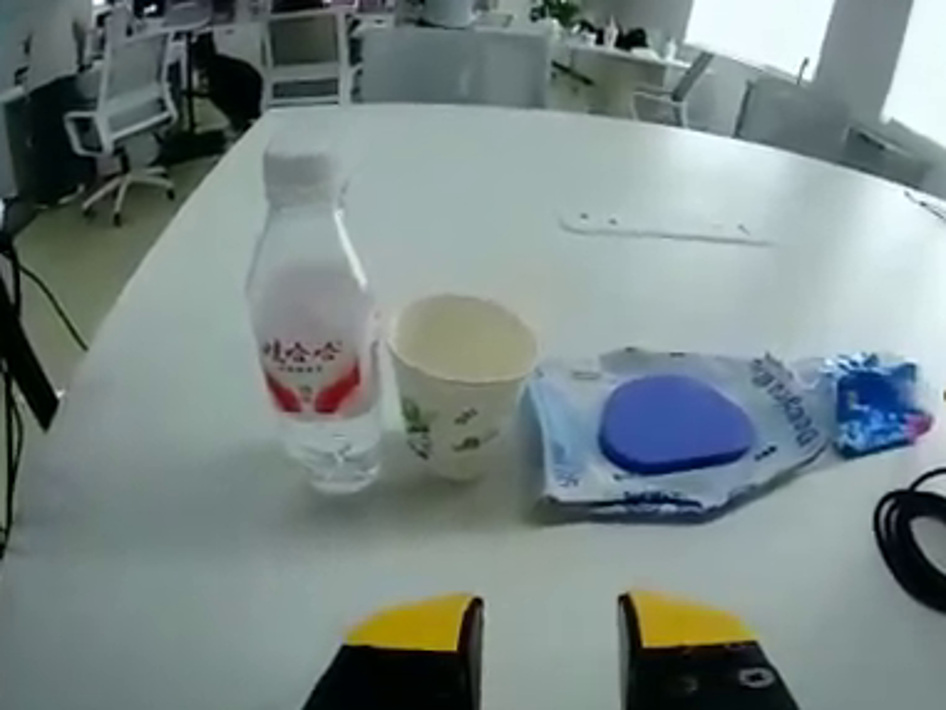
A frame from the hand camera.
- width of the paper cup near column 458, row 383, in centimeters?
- Just about 6.4 cm.
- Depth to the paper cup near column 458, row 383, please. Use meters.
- Around 0.227 m.
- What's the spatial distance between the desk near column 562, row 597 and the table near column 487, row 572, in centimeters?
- Around 3.8 cm.
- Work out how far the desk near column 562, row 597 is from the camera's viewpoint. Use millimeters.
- Somewhere near 236 mm.
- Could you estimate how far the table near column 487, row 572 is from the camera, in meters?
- About 0.240 m from the camera.
